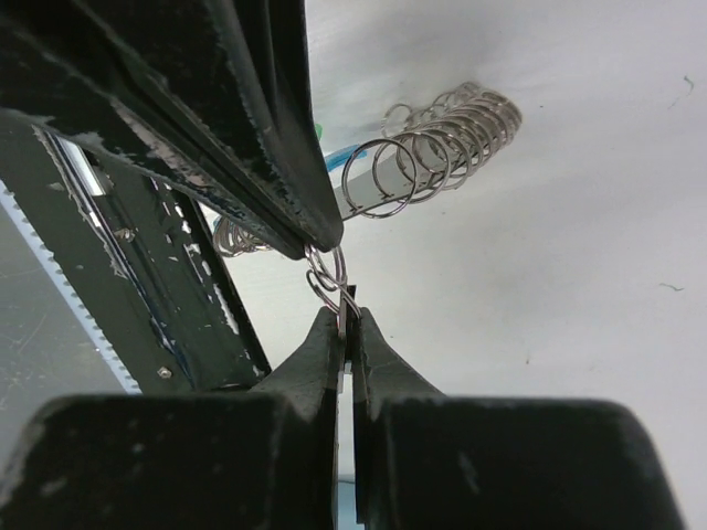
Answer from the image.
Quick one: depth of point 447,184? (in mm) 276 mm.
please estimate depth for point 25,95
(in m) 0.053 m.
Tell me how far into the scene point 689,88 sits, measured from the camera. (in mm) 240 mm.
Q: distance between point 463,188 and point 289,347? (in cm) 18.3 cm.
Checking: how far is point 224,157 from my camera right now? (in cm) 7.0 cm.
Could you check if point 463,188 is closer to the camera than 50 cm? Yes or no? Yes.
